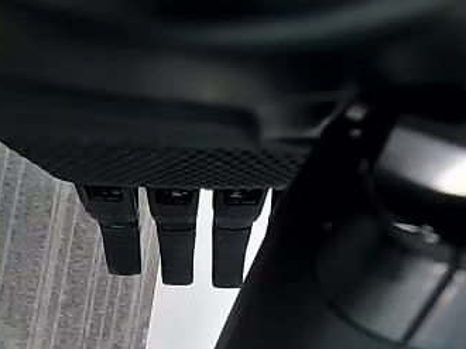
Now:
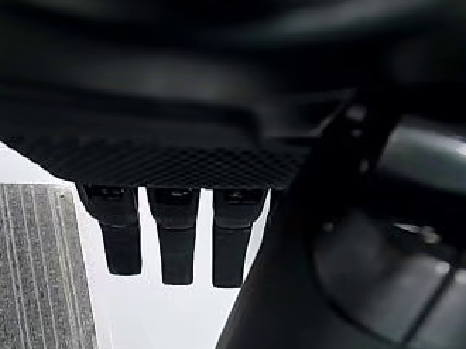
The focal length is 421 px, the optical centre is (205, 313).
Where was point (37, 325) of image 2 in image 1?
[101, 301]
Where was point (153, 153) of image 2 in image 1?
on the gripper
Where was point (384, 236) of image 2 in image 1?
on the gripper
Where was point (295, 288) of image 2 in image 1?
on the gripper
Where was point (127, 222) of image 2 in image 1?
on the gripper
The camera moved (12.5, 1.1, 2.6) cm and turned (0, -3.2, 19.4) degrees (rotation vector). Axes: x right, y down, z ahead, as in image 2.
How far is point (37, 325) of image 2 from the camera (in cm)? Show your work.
Match in image 1: (101, 301)
Lens distortion: small
With the camera's turn undone = (101, 301) rotated by (0, 3.2, -19.4) degrees = (127, 332)
Parallax in x = 127 - 37 = 90 px
Pixels from centre = 127 - 205 = -78 px
Depth = (focal length * move right - pixels from centre * move ahead) / parallax = (421 * 12.5 - (-78) * 2.6) / 90 = (5262.5 - (-202.8)) / 90 = 5465.3 / 90 = 60.7 cm
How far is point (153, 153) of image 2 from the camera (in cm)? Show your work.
Match in image 1: it moves with the camera, so can't triangulate
Estimated depth: about 6.9 cm
